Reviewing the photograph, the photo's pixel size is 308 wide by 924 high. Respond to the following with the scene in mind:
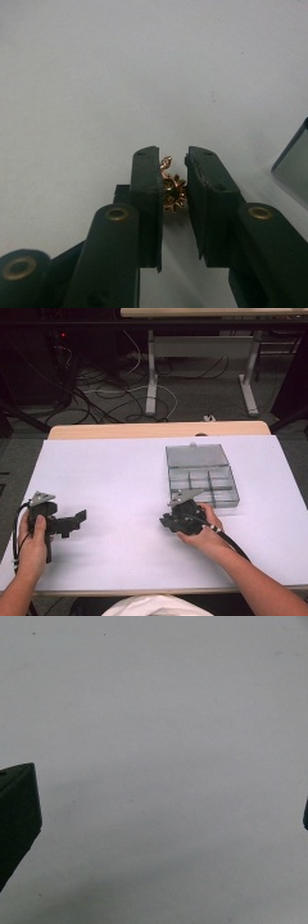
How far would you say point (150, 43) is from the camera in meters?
0.163

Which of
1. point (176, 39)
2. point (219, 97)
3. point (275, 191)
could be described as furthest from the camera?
point (176, 39)

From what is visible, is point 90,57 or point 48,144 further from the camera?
point 90,57

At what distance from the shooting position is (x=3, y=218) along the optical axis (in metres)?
0.116

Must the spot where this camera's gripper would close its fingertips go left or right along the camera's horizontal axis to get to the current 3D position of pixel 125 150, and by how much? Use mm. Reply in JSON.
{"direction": "left", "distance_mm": 20}

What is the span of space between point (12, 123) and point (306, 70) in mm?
155

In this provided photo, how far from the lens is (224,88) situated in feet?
0.473

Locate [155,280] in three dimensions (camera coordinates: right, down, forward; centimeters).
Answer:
(0.1, 4.7, 10.3)

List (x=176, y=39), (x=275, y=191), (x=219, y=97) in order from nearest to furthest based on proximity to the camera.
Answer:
1. (x=275, y=191)
2. (x=219, y=97)
3. (x=176, y=39)

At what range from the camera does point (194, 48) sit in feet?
0.521

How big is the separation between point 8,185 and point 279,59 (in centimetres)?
15.1

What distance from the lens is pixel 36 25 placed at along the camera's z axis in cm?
17.6

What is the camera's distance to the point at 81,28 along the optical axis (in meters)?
0.172

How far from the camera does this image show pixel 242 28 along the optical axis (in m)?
0.164

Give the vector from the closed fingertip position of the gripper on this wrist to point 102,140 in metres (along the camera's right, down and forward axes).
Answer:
(-0.031, -0.013, 0.020)

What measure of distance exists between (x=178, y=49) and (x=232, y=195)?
11.1cm

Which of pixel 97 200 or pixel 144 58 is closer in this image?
pixel 97 200

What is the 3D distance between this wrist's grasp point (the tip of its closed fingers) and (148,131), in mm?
29

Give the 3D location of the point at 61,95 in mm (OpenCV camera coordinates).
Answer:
(-49, -31, 147)

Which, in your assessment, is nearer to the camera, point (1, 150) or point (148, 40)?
point (1, 150)

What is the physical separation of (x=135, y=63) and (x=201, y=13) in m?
0.057

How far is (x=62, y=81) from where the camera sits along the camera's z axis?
152mm

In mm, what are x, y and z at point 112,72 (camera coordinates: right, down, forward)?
(-23, -45, 153)

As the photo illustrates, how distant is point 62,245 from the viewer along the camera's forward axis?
0.110m

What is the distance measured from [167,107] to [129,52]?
0.150ft

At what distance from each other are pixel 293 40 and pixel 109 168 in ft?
0.411

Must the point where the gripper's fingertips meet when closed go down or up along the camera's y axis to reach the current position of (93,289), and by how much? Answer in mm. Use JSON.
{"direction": "down", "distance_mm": 17}
